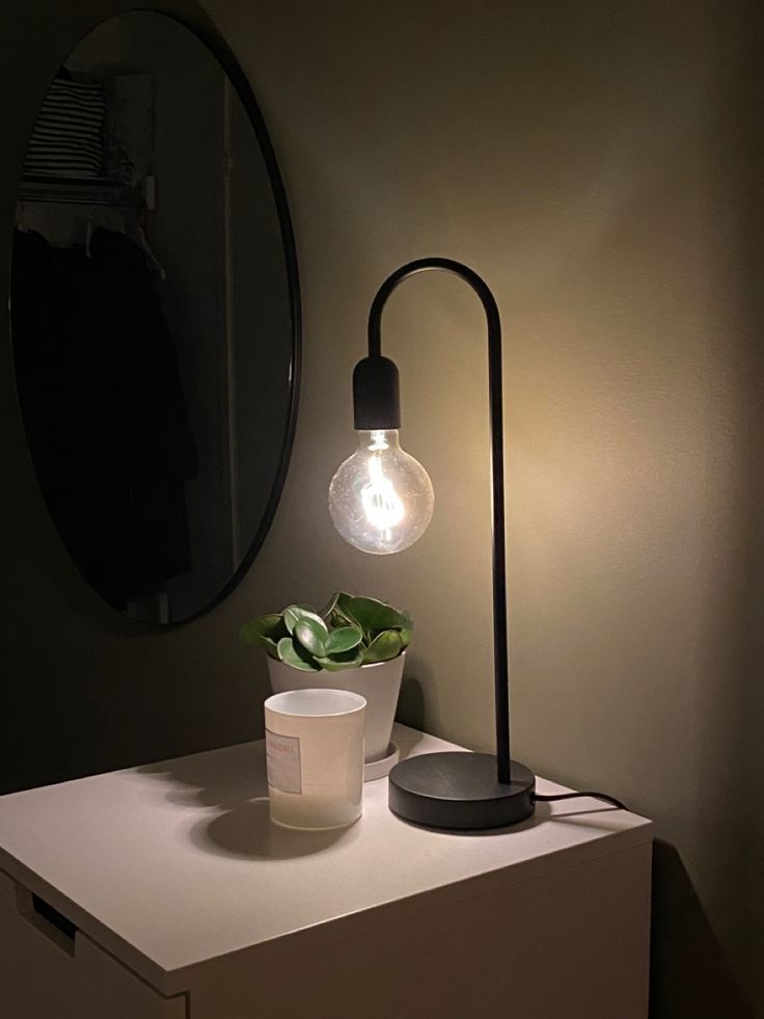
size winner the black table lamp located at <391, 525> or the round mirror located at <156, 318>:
the round mirror
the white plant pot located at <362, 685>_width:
0.12 metres
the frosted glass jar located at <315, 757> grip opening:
0.08 metres
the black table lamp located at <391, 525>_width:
0.13 metres
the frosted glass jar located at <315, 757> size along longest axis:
0.11 metres
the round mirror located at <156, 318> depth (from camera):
2.14 metres
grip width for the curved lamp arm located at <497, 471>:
0.09 metres
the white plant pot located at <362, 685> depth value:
1.65 metres
